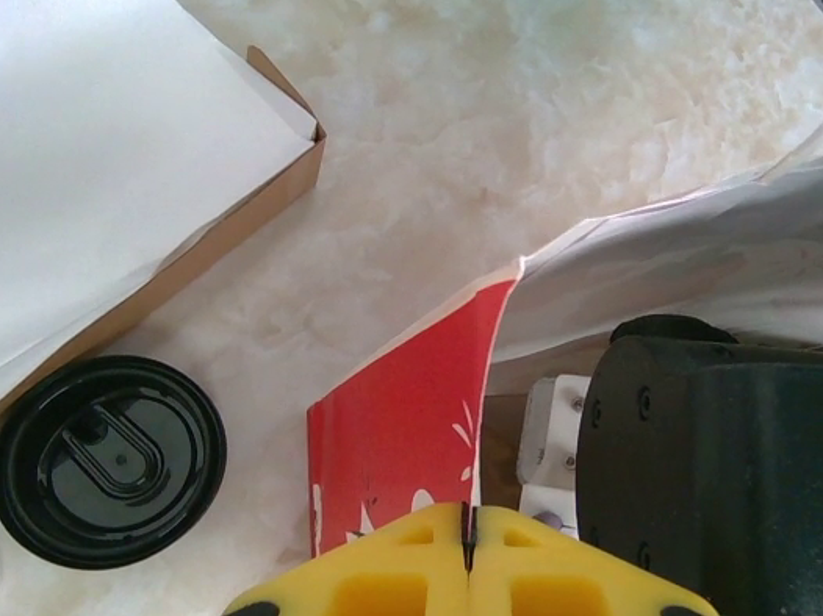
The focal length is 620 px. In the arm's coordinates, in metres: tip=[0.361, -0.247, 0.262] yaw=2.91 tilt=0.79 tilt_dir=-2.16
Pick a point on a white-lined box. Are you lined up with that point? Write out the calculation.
White-lined box: at (102, 139)
Spot straight below the gripper: (313, 501)
Gap right in the picture ≈ -0.111 m
Gap up in the picture ≈ 0.160 m
Picture right, in the arm's axes = (cos(yaw), sin(yaw)) = (cos(2.91), sin(2.91)) = (-0.973, 0.230)
Picture up, in the arm's axes = (-sin(yaw), cos(yaw)) = (-0.230, -0.973)
Move = gap right · picture right + gap up · picture up = -0.111 · (-0.973, 0.230) + 0.160 · (-0.230, -0.973) = (0.071, -0.181) m
Target = tip + move = (0.361, -0.247) + (0.071, -0.181) = (0.432, -0.428) m
Length of the move = √(0.071² + (-0.181)²) = 0.194 m
Lined up (within 0.02 m)? 0.194 ≥ 0.02, so no
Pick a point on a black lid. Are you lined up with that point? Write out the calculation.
Black lid: at (108, 458)
Spot straight below the gripper: (313, 501)
Gap right in the picture ≈ -0.090 m
Gap up in the picture ≈ 0.018 m
Picture right, in the arm's axes = (cos(yaw), sin(yaw)) = (cos(2.91), sin(2.91)) = (-0.973, 0.230)
Picture up, in the arm's axes = (-sin(yaw), cos(yaw)) = (-0.230, -0.973)
Move = gap right · picture right + gap up · picture up = -0.090 · (-0.973, 0.230) + 0.018 · (-0.230, -0.973) = (0.083, -0.038) m
Target = tip + move = (0.361, -0.247) + (0.083, -0.038) = (0.444, -0.285) m
Length of the move = √(0.083² + (-0.038)²) = 0.091 m
Lined up (within 0.02 m)? 0.091 ≥ 0.02, so no
